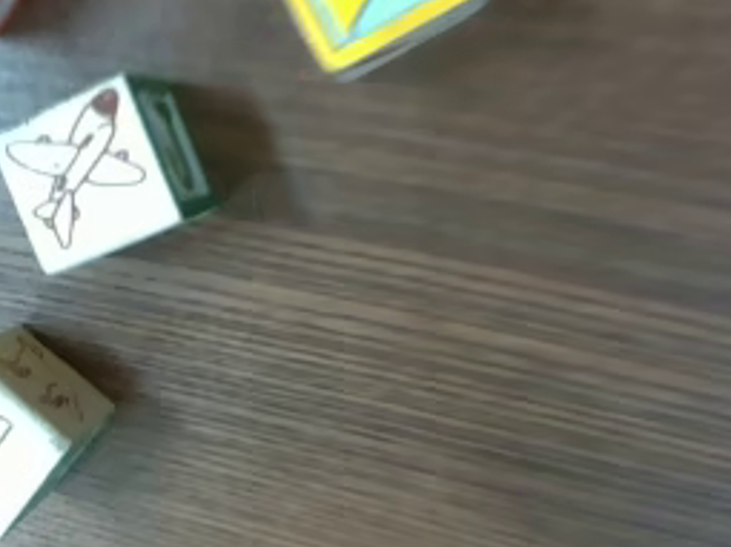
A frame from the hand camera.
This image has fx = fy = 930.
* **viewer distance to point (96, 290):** 8.1 in.
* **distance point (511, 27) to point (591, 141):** 1.1 in.
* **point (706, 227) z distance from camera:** 7.7 in.
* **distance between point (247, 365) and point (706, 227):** 3.7 in.
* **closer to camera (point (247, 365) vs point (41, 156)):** Point (41, 156).
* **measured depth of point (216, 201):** 7.8 in.
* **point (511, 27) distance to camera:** 7.6 in.
